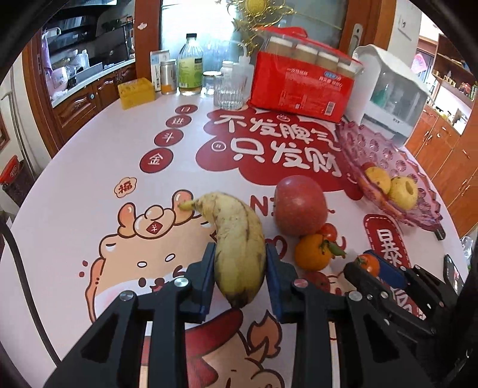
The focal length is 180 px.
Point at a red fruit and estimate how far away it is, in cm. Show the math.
Location: (301, 213)
Edges: (300, 175), (300, 235)
Apparent size = 235 - 175 = 60 px
Real size ~ 6.1 cm
Depth = focal length * real size / apparent size = 180 * 6.1 / 60 = 18.3 cm
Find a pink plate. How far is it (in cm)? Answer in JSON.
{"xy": [362, 146], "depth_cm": 32.4}
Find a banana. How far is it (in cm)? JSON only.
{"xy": [239, 260], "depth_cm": 9.8}
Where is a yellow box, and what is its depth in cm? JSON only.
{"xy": [136, 92], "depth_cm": 38.6}
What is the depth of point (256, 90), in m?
0.392
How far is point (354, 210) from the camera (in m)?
0.248
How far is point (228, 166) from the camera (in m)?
0.273
